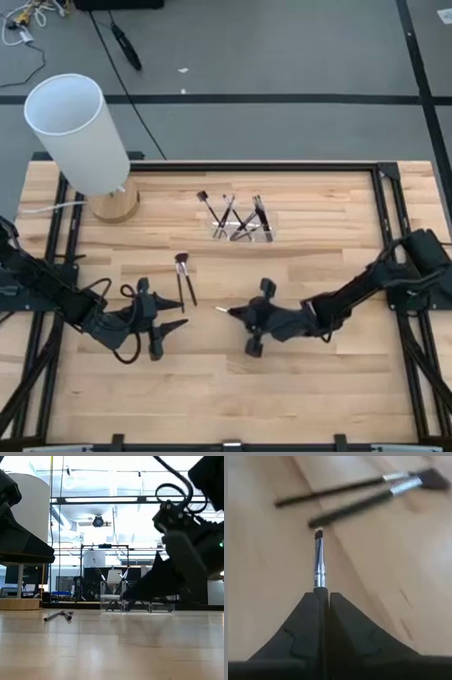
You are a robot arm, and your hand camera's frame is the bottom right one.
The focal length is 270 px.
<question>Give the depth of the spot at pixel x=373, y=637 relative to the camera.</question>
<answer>Roughly 0.07 m.</answer>
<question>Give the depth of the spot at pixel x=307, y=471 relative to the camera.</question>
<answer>Roughly 0.25 m.</answer>
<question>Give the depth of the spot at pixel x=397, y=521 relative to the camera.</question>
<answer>Roughly 0.22 m.</answer>
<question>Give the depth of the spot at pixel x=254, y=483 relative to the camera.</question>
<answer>Roughly 0.22 m.</answer>
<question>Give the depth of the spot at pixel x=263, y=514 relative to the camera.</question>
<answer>Roughly 0.20 m.</answer>
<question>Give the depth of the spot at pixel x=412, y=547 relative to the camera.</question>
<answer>Roughly 0.20 m.</answer>
